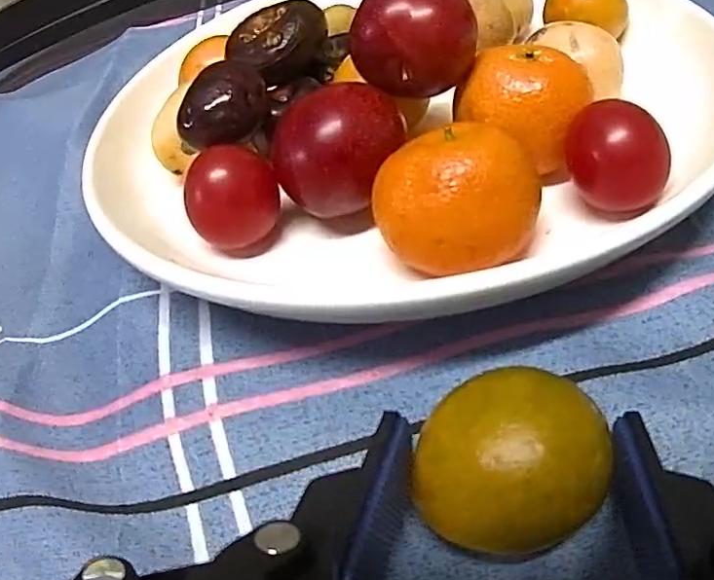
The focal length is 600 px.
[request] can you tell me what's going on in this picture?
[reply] a gripper is holding a greenish-yellow round fruit over a striped cloth, with a dish of assorted fruit behind it.
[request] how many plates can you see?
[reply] there is one plate.
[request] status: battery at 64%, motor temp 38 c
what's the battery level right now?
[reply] it's at 64%
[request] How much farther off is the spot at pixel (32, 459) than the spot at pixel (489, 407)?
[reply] 4.6 centimetres.
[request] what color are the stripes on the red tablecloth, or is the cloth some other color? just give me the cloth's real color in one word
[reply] blue
